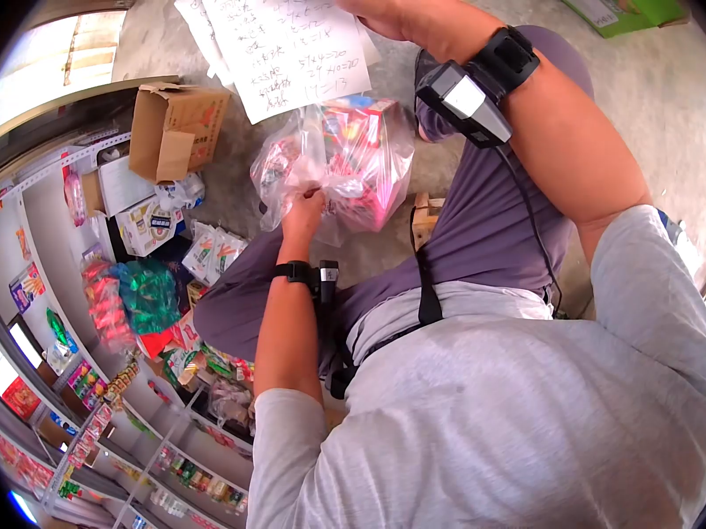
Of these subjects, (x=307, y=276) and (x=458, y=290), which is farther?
(x=307, y=276)

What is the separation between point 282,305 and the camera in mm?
360

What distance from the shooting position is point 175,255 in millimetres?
1049

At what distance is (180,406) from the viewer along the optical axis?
1885mm

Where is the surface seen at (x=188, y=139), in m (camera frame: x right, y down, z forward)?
(-0.484, -0.365, 0.630)

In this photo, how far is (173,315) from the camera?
3.587ft

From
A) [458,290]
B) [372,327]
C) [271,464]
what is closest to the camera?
[271,464]

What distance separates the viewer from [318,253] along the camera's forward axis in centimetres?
95.2

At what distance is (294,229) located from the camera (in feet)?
1.481

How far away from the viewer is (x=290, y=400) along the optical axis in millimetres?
265

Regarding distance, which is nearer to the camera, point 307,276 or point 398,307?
point 398,307

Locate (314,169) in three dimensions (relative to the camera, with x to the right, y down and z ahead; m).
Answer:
(-0.083, -0.200, 0.547)

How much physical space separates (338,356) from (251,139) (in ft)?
2.433

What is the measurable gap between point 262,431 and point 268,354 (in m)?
0.102

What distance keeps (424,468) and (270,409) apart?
0.603 feet

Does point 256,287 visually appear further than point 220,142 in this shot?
No

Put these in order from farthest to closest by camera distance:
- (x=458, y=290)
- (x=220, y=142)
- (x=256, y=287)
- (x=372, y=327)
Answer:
(x=220, y=142), (x=256, y=287), (x=372, y=327), (x=458, y=290)

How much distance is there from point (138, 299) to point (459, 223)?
46.93 inches

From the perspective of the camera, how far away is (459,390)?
7.91 inches

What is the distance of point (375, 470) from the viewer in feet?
0.505

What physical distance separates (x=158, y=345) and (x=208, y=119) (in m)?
1.212

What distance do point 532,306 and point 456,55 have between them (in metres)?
0.297

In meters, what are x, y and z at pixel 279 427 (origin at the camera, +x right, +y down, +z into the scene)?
(-0.079, 0.168, 0.238)
